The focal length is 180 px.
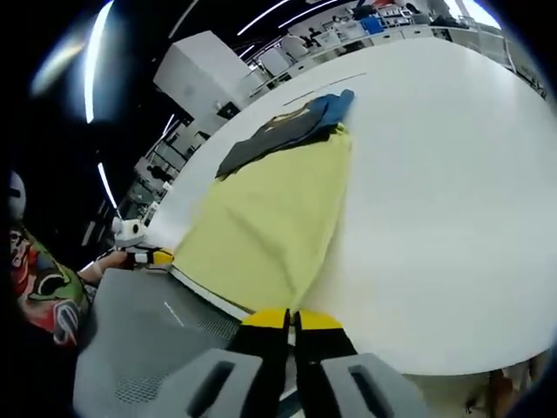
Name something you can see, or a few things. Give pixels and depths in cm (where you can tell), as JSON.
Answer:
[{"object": "garment", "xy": [274, 222], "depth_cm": 19.2}, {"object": "grey perforated panel", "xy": [148, 340]}]

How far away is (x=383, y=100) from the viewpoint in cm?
21.2

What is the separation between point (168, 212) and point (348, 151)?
0.859m

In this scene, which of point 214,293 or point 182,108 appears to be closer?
point 214,293

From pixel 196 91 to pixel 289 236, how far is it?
129.16 inches

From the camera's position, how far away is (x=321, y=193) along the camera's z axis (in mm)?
176

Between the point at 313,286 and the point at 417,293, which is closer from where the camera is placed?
the point at 417,293

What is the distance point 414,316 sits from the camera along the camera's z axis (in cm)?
7.6

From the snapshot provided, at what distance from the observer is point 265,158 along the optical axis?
295 millimetres

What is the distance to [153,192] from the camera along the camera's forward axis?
15.625 feet

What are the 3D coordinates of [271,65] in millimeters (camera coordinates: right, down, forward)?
(-231, -2048, 1773)

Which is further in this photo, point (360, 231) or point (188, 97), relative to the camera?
point (188, 97)

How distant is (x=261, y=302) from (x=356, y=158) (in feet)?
0.549

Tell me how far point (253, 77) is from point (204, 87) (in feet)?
2.769

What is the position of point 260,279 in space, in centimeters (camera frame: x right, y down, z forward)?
(-2.6, 5.4, 16.1)

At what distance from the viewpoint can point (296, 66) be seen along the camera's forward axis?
1698 millimetres

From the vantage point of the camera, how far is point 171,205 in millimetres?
761

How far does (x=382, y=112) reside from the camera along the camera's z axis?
0.195 metres
